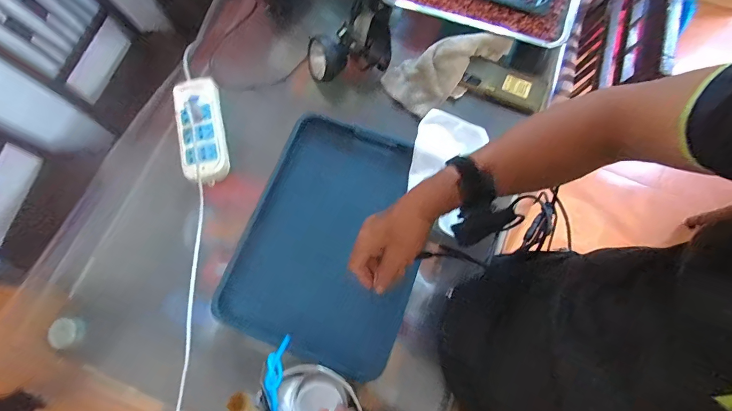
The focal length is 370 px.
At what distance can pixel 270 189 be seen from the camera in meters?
0.676

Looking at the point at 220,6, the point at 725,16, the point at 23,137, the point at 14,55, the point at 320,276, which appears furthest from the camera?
the point at 725,16

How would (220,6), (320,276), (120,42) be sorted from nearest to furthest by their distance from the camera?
1. (320,276)
2. (220,6)
3. (120,42)

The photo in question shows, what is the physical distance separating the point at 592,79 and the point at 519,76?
0.534 feet

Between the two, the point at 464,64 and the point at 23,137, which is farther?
the point at 23,137

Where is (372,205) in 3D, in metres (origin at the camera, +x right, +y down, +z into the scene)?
(0.013, -0.001, 0.693)

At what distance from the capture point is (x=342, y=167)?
27.12 inches

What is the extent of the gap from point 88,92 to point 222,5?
0.618 metres

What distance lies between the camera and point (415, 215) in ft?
1.356

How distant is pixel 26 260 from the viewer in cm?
109.2

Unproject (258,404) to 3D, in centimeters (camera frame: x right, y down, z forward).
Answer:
(-13.8, 25.7, 47.6)

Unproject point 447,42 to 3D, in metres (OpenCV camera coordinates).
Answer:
(0.150, -0.300, 0.679)

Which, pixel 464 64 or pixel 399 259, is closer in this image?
pixel 399 259

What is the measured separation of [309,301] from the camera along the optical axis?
0.640 m

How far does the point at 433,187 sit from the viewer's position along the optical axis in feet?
1.322

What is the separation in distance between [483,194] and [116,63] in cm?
127.2

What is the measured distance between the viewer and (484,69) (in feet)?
2.298

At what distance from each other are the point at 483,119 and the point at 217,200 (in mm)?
550

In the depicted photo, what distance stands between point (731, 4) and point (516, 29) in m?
1.713

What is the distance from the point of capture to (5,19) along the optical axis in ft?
2.979

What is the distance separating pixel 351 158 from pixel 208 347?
1.346ft

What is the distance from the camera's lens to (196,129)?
0.660 m
